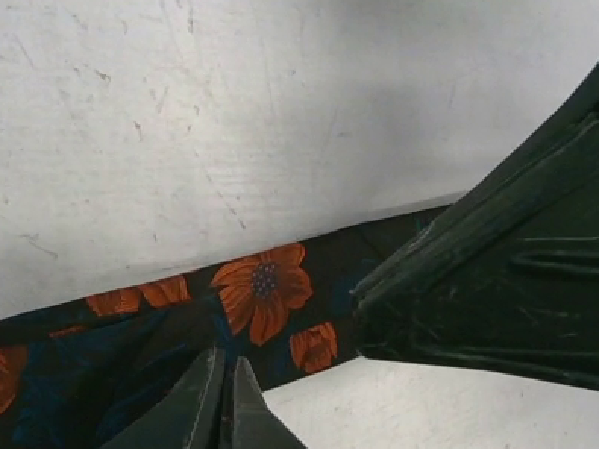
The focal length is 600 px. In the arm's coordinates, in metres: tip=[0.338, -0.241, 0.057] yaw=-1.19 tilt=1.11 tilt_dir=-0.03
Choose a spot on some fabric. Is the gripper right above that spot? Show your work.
Fabric: pixel (70, 372)
Spot straight below the gripper: (158, 364)
Error right in the picture ≈ -0.027 m
Error up in the picture ≈ -0.002 m
Picture right, in the arm's axes = (cos(yaw), sin(yaw)) = (cos(-1.19), sin(-1.19)) = (0.372, -0.928)
Picture up, in the arm's axes = (-sin(yaw), cos(yaw)) = (0.928, 0.372)
Move = error right × picture right + error up × picture up = -0.027 × (0.372, -0.928) + (-0.002) × (0.928, 0.372) = (-0.012, 0.024) m
New position = tip + move = (0.338, -0.241) + (-0.012, 0.024) = (0.326, -0.217) m
Distance to move = √((-0.012)² + 0.024²) = 0.027 m
Lined up (within 0.02 m)? 0.027 ≥ 0.02, so no
